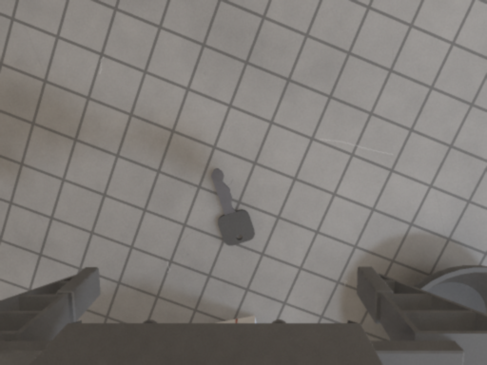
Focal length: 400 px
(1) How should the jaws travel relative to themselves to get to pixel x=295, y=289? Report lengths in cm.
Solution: right: 3.9 cm; down: 4.5 cm; forward: 9.7 cm
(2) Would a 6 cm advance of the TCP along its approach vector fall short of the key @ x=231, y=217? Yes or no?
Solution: yes
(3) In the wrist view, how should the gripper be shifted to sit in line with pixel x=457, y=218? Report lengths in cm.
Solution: right: 14.1 cm; up: 0.5 cm
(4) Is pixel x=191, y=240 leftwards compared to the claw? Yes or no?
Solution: yes
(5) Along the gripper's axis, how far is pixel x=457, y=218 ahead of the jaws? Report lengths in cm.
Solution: 9.5 cm
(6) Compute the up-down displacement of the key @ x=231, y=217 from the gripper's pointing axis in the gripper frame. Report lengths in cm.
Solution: up: 0.6 cm
